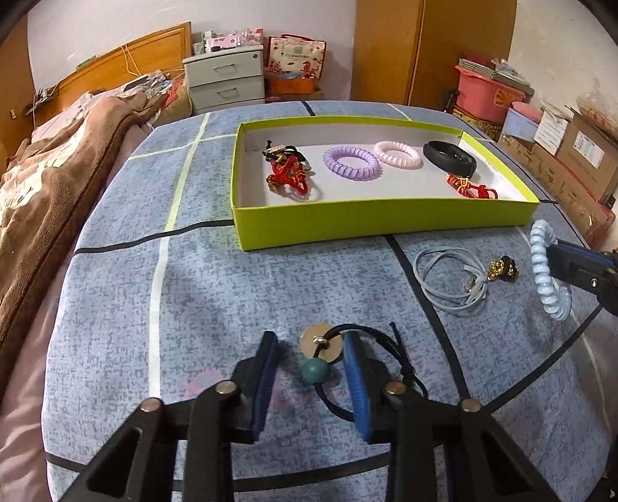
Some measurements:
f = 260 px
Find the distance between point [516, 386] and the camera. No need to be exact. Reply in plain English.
Its depth is about 10 cm.
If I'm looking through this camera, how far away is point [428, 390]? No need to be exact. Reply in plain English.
Around 10 cm.
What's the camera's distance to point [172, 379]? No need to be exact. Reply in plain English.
That's 10 cm.
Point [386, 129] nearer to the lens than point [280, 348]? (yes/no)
No
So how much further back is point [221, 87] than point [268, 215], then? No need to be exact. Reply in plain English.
About 91 cm further away.
